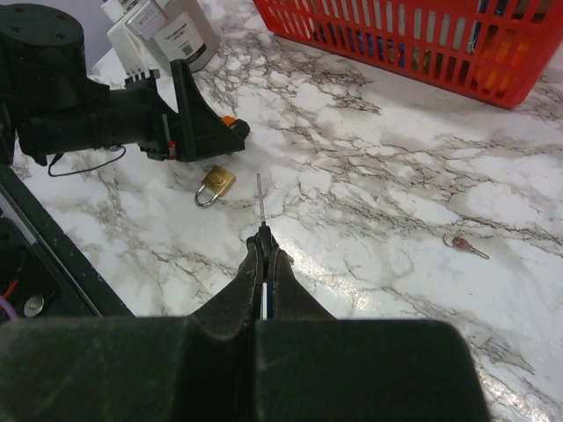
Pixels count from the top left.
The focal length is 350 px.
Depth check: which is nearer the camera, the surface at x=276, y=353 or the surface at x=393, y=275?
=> The surface at x=276, y=353.
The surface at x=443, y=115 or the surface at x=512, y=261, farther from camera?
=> The surface at x=443, y=115.
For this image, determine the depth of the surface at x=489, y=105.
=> 15.5 inches.
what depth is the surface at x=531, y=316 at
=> 11.7 inches.
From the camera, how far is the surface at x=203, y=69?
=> 22.2 inches.
